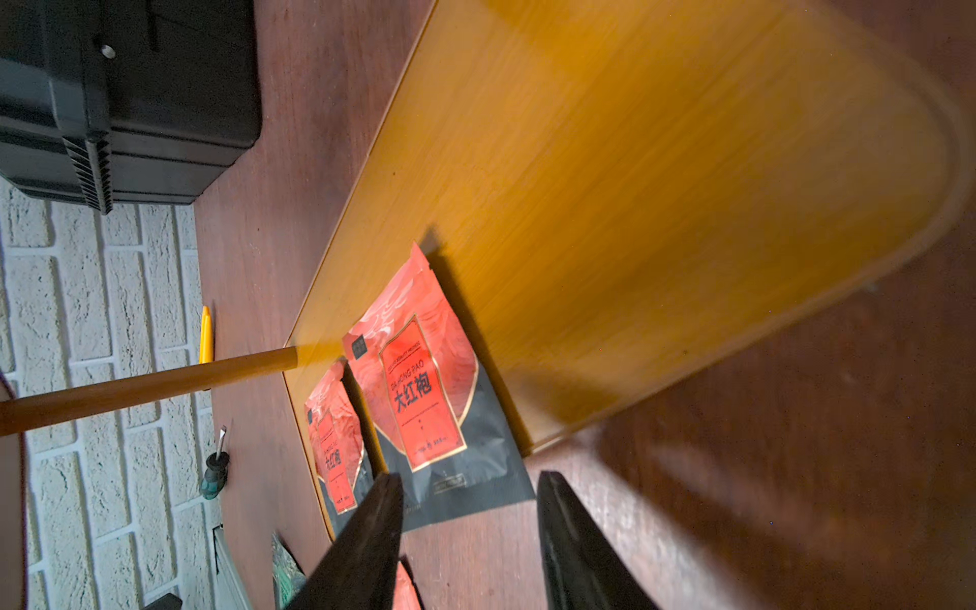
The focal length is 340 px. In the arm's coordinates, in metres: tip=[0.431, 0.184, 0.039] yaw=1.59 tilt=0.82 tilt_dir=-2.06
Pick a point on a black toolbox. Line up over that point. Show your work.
Black toolbox: pixel (130, 100)
Going straight down, the gripper lands at: (513, 467)
Offset right in the image ≈ -0.263 m
Offset up in the image ≈ 0.157 m
Image right, in the arm's axes = (cos(yaw), sin(yaw)) = (cos(1.59), sin(1.59)) = (-0.019, 1.000)
Image up, in the arm's axes = (-sin(yaw), cos(yaw)) = (-1.000, -0.019)
Move = offset right × image right + offset up × image up = -0.263 × (-0.019, 1.000) + 0.157 × (-1.000, -0.019) = (-0.152, -0.266) m
Goal = tip + move = (0.431, 0.184) + (-0.152, -0.266) = (0.279, -0.082) m
Distance to move = √((-0.152)² + (-0.266)²) = 0.306 m
Lined up before the move (within 0.02 m)? 0.306 ≥ 0.02, so no
